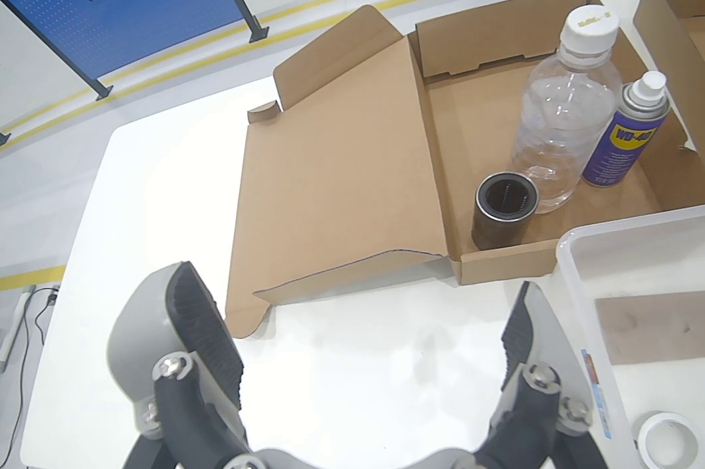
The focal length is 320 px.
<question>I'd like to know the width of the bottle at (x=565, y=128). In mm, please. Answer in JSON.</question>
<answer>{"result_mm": 64}</answer>
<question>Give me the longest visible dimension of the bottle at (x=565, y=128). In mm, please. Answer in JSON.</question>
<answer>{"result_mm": 126}</answer>
